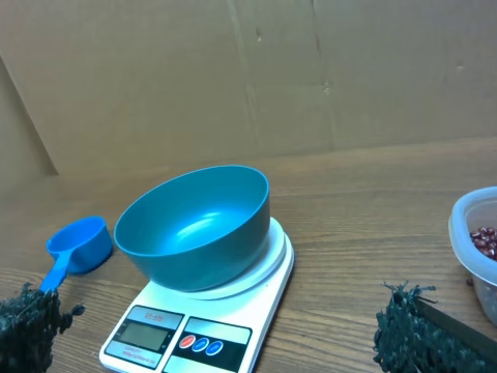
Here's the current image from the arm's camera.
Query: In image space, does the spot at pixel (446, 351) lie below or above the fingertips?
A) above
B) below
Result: B) below
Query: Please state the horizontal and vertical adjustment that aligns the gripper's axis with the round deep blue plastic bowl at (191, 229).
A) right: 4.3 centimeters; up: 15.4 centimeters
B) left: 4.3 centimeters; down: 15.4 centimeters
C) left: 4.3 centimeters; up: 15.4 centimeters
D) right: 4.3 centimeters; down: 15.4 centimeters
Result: B) left: 4.3 centimeters; down: 15.4 centimeters
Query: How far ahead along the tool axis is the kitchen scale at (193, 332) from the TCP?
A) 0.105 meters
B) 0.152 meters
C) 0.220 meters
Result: B) 0.152 meters
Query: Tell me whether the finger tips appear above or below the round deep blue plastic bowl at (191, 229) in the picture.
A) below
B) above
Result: A) below
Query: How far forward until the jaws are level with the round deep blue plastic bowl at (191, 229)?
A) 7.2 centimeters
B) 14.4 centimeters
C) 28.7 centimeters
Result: C) 28.7 centimeters
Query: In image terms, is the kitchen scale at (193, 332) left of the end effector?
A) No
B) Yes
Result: B) Yes
